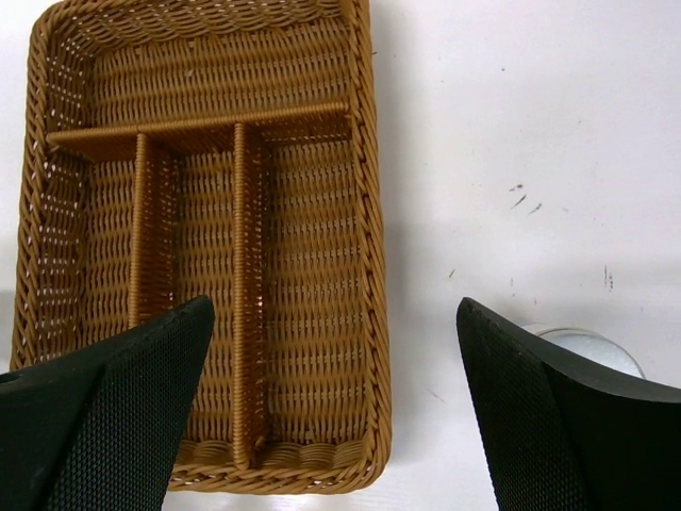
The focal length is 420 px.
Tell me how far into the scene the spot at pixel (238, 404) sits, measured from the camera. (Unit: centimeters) Looks like 28.6 cm.
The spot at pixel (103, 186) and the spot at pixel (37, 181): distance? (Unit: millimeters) roughly 55 mm
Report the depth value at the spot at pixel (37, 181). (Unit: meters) The camera is 0.339 m from the spot at pixel (37, 181).
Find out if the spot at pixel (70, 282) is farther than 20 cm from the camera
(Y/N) Y
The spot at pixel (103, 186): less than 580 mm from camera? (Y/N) Y
